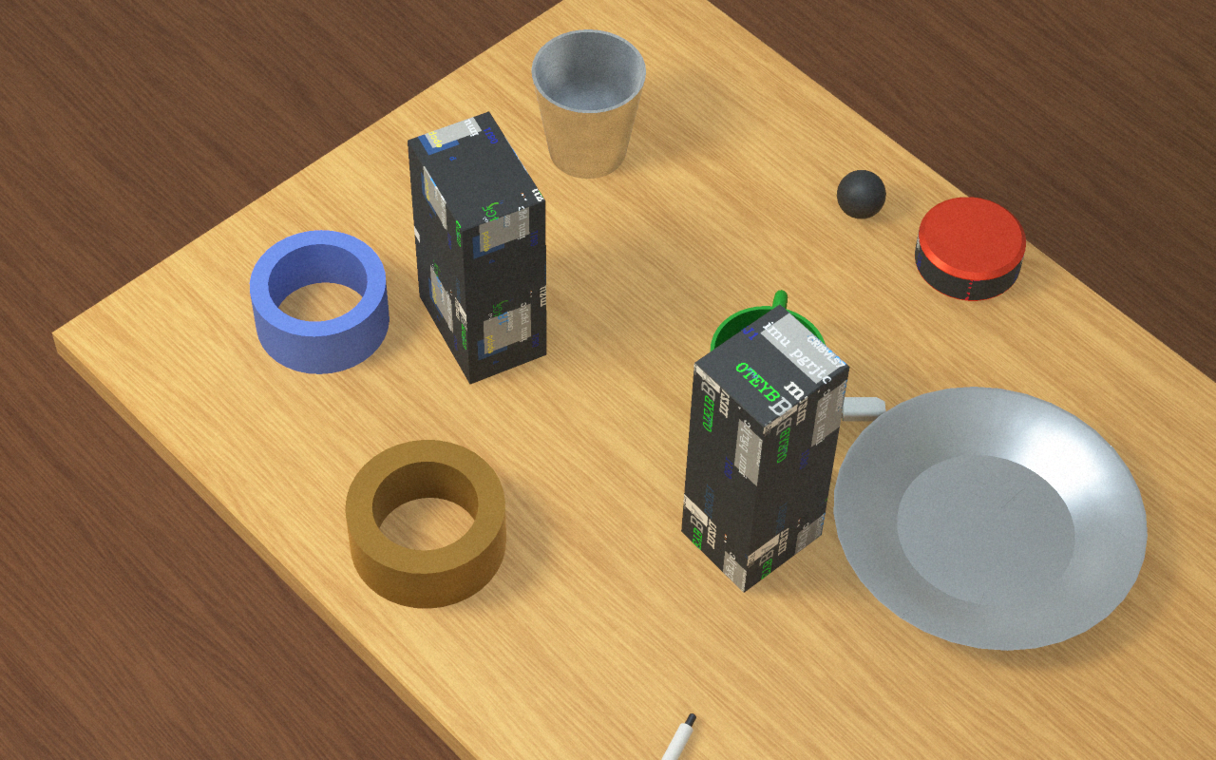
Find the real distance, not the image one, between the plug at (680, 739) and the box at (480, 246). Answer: 0.38 m
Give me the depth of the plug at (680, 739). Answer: 1.63 m
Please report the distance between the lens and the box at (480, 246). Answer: 1.69 m
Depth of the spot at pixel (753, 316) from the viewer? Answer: 1.77 m
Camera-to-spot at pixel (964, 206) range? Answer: 1.88 m
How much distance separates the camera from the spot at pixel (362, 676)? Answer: 2.38 m
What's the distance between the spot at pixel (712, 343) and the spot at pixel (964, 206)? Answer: 0.27 m
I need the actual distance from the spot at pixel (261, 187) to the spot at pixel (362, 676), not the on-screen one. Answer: 0.66 m
